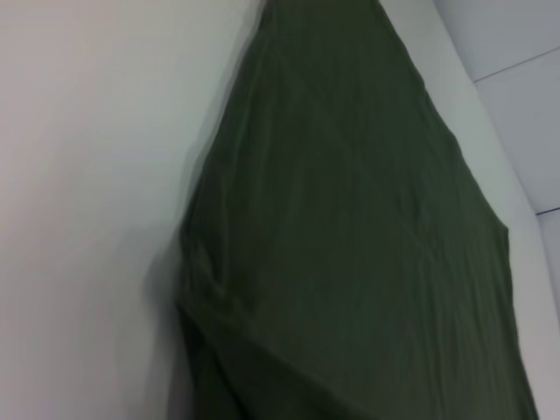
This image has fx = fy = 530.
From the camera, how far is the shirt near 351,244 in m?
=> 0.327
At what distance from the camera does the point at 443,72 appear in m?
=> 0.736
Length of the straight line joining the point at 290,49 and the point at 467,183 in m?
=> 0.388
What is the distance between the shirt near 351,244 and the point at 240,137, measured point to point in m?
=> 0.111
